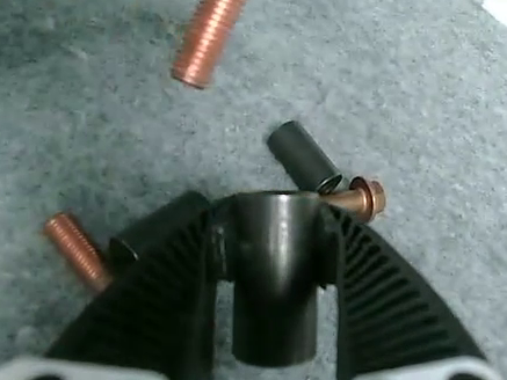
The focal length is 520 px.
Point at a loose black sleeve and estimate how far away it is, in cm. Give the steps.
Position in the image: (303, 156)
Endpoints: (277, 127), (328, 192)
Size in pixels = sqrt((328 - 277)^2 + (192 - 127)^2) = 83 px
Real size ≈ 3.6 cm
Depth = focal length * real size / size in pixels = 520 * 3.6 / 83 = 22.6 cm
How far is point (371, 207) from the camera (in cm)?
22.1
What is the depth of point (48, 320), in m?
0.158
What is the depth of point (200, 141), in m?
0.228
